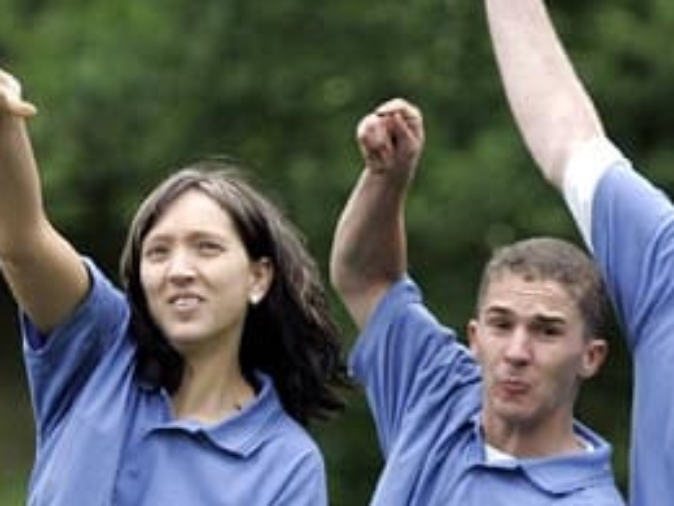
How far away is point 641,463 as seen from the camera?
13637 mm

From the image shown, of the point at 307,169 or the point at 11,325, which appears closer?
the point at 307,169

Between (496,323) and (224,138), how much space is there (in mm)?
25984

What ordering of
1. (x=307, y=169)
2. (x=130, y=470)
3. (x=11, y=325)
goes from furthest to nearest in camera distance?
(x=11, y=325) → (x=307, y=169) → (x=130, y=470)

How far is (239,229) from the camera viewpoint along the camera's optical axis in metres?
13.6

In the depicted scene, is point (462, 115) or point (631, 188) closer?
point (631, 188)

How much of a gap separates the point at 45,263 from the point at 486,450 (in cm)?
101

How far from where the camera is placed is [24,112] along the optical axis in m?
13.0

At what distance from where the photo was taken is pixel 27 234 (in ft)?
43.3

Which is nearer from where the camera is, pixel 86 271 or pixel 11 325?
pixel 86 271

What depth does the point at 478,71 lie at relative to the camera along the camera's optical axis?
37.9 meters

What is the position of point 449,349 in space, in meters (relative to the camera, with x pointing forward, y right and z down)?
(14.29, 0.23, 0.19)

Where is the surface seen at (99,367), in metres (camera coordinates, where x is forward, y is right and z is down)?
(13.58, -0.45, 0.22)

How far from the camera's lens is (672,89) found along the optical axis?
36843mm

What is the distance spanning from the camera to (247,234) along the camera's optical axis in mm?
13608

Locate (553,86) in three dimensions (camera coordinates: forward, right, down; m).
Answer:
(14.22, 0.43, -0.33)

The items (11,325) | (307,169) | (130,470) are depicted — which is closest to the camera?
(130,470)

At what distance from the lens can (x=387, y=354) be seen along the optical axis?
14371mm

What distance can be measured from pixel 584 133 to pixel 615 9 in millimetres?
22958

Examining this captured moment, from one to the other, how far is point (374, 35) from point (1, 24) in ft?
30.0

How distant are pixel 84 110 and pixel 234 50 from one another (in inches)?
42.6

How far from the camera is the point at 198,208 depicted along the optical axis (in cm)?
1358

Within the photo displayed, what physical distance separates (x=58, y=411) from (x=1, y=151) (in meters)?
0.76
